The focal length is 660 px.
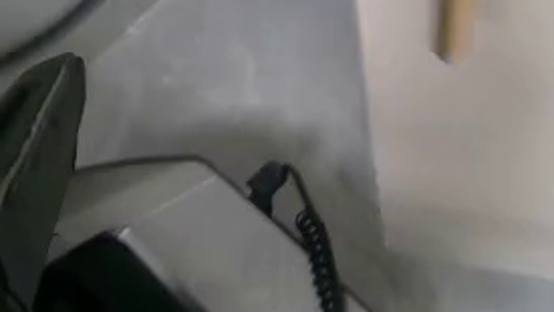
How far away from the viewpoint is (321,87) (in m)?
0.88

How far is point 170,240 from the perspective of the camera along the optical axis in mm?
592

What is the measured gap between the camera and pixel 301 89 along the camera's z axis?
0.88m

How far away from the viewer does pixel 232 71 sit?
908 millimetres

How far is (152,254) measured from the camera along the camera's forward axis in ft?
1.96

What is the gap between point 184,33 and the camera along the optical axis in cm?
94.2

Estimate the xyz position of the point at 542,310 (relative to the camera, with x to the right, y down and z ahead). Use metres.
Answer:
(0.295, 0.171, 0.741)

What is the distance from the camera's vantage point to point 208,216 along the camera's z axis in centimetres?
58.7

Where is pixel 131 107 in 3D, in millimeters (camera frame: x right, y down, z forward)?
(-201, -68, 910)

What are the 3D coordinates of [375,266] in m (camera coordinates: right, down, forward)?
(0.116, 0.129, 0.786)

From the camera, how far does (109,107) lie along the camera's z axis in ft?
3.00

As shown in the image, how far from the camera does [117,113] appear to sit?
909 millimetres
